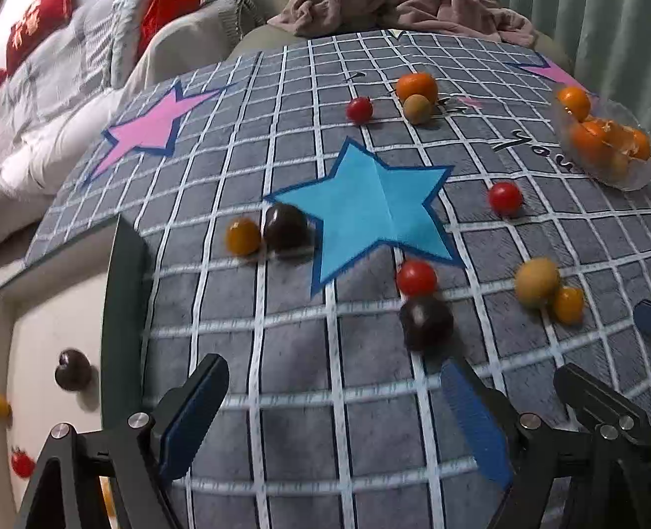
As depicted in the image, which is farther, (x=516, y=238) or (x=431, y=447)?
(x=516, y=238)

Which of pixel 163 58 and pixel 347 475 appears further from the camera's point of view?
pixel 163 58

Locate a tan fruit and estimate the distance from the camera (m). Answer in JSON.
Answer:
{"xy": [417, 109], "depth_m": 0.224}

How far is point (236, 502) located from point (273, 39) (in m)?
0.847

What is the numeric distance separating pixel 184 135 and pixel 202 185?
110 millimetres

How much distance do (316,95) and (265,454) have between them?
12.33 inches

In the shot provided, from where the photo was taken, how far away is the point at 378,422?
123 mm

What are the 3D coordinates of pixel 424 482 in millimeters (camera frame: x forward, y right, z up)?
(104, 43, -95)

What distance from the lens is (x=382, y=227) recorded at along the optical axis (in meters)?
0.180

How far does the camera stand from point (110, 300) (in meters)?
0.143

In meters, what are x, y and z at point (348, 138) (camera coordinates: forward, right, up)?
(0.233, 0.018, 0.102)

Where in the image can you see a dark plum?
[72,369]

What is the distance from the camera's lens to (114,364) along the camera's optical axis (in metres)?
0.128

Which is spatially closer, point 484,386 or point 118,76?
point 484,386

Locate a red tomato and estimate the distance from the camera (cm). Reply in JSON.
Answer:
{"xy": [505, 197], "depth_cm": 16.4}

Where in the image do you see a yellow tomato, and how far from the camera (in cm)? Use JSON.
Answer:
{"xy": [244, 235], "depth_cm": 17.3}

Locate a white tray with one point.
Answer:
(40, 327)

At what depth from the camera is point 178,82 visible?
40.2 centimetres

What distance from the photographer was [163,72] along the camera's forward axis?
0.632 meters

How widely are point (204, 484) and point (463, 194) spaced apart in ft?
0.751

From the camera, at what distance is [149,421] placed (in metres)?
0.067

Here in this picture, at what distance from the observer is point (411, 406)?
12.4cm
